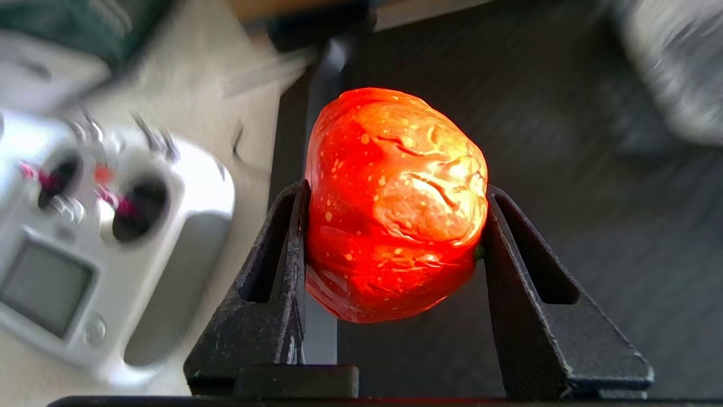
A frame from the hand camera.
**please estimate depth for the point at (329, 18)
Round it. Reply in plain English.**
The camera is separated from the point at (329, 18) by 32 cm.

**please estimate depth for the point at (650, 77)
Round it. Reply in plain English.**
The camera is separated from the point at (650, 77) by 22 cm.

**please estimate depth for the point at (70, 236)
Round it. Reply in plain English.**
The camera is separated from the point at (70, 236) by 24 cm.

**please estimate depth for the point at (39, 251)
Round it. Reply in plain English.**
The camera is separated from the point at (39, 251) by 24 cm.

